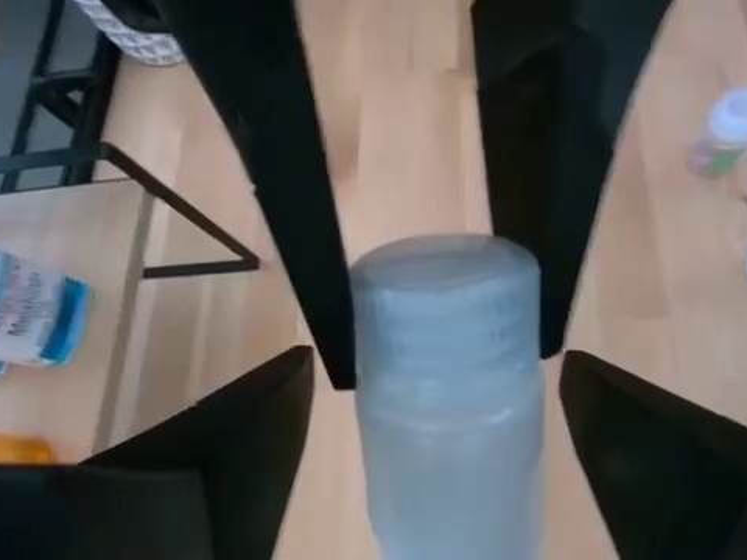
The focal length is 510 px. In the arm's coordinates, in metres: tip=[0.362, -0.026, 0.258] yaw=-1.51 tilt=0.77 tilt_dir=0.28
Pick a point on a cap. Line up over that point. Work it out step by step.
Cap: at (445, 288)
Spot straight below the gripper: (439, 372)
Error right in the image ≈ 0.006 m
Error up in the image ≈ 0.003 m
Image right, in the arm's axes = (cos(yaw), sin(yaw)) = (cos(-1.51), sin(-1.51)) = (0.061, -0.998)
Image up, in the arm's axes = (-sin(yaw), cos(yaw)) = (0.998, 0.061)
Move = error right × image right + error up × image up = 0.006 × (0.061, -0.998) + 0.003 × (0.998, 0.061) = (0.003, -0.006) m
Goal = tip + move = (0.362, -0.026) + (0.003, -0.006) = (0.365, -0.032) m
Length of the move = √(0.003² + (-0.006)²) = 0.007 m
Lined up before the move (within 0.02 m)? 0.007 < 0.02, so yes
